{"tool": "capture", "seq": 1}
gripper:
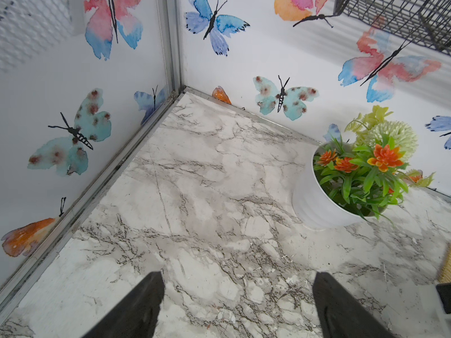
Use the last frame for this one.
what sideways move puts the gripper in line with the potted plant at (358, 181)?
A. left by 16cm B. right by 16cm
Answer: B
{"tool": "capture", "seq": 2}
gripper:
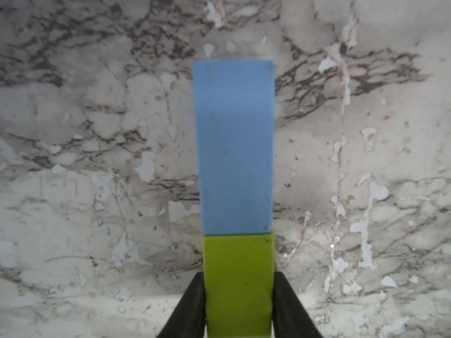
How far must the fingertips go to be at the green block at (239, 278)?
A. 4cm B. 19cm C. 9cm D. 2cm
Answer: D
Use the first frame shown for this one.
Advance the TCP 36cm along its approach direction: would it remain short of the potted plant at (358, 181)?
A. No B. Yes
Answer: A
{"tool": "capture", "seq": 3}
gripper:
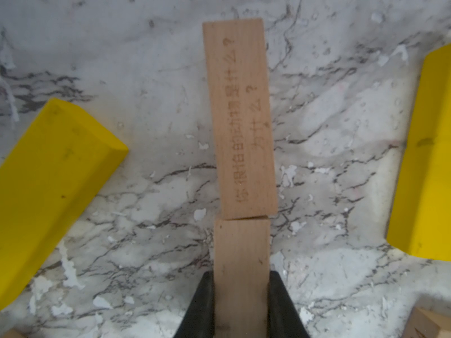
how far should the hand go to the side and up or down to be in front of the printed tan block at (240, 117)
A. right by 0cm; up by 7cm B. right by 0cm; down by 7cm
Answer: A
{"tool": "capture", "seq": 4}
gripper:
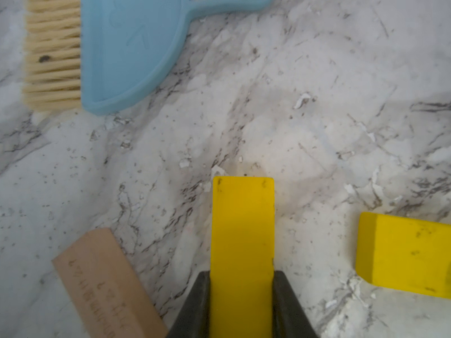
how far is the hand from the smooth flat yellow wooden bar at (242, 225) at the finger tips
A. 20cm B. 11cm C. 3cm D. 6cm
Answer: C
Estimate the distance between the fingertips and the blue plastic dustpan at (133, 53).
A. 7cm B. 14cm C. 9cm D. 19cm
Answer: B
